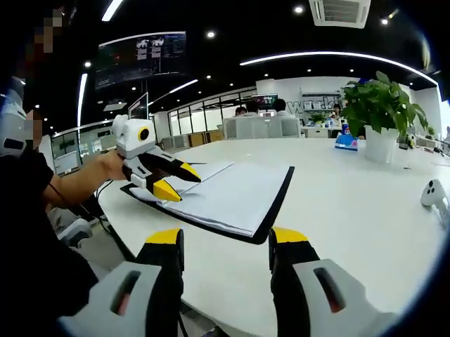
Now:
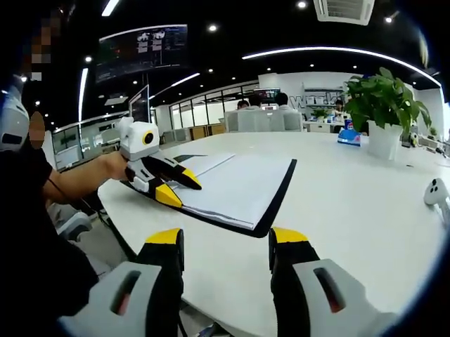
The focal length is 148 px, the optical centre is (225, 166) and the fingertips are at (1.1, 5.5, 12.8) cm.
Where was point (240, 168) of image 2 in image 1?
[238, 176]
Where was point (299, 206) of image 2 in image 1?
[296, 212]
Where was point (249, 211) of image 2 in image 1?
[248, 219]
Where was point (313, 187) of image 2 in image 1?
[311, 193]
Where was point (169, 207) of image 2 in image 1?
[169, 215]
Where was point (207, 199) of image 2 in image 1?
[207, 206]
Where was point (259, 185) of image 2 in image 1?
[257, 193]
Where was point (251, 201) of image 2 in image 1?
[250, 209]
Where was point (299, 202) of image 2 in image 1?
[296, 208]
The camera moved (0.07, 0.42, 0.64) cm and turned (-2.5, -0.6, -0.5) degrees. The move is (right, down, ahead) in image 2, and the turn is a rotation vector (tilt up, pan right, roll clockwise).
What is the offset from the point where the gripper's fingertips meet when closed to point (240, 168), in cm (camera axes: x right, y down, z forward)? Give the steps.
Match in image 1: (238, 176)
Lens distortion: small
Corrected for the turn = (238, 176) rotated by (2.5, 0.6, 0.5) degrees = (239, 170)
Disparity in y = 170 - 168 = 2 px, too small to triangulate
Depth by eye ≈ 37.4 cm
Right of the camera ≈ 3.6 cm
Down from the camera ≈ 0.5 cm
From the fingertips = (right, down, depth) - fingertips = (3.6, 0.5, 37.4) - (1.1, 5.5, 12.8) = (2.5, -5.0, 24.6) cm
Between the fingers? no
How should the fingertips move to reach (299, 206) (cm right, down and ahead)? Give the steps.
Match in image 1: (296, 212)
Lens distortion: too large to triangulate
Depth by eye ≈ 19.5 cm
Right of the camera ≈ 10.9 cm
Down from the camera ≈ 6.0 cm
From the fingertips = (right, down, depth) - fingertips = (10.9, 6.0, 19.5) - (1.1, 5.5, 12.8) = (9.8, 0.5, 6.7) cm
Between the fingers? no
